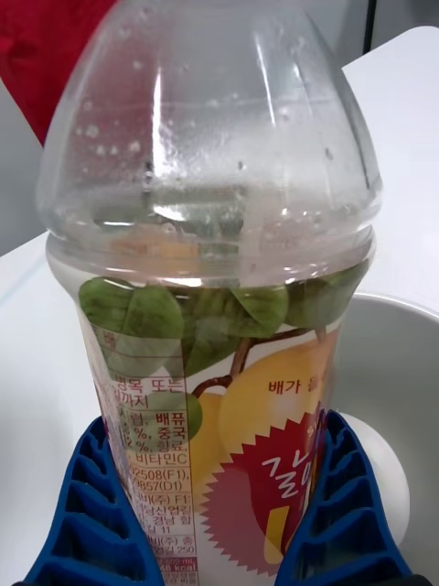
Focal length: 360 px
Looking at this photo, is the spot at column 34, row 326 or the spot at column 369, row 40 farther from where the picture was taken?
The spot at column 369, row 40.
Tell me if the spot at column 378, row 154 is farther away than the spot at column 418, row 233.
Yes.
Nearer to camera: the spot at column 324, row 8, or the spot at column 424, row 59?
The spot at column 424, row 59.
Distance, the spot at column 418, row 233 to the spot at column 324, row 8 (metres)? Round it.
1.39 m.
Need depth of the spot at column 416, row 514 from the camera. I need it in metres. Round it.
0.35 m.
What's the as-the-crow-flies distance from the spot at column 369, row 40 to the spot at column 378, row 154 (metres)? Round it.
1.37 m.
